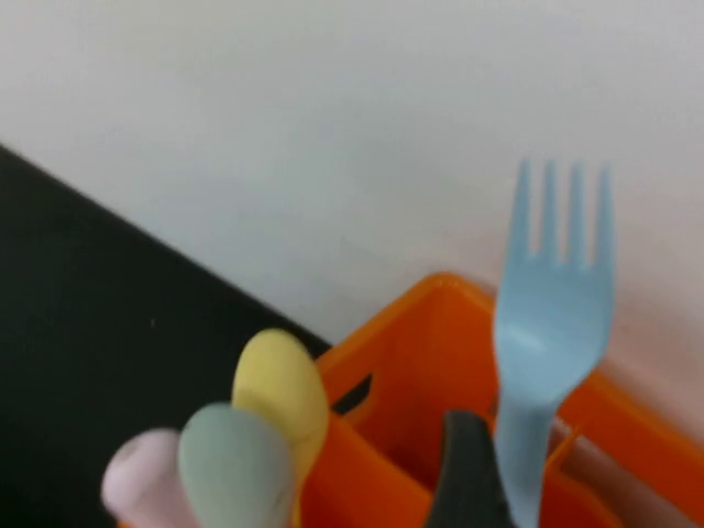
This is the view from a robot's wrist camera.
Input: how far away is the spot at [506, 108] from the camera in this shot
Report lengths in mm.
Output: 225mm.
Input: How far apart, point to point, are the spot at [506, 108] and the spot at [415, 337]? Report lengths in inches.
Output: 3.6in.
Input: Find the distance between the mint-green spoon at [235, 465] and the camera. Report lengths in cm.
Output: 16.3cm.
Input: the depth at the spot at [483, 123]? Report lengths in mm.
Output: 233mm.
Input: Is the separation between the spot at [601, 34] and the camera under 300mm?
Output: Yep.
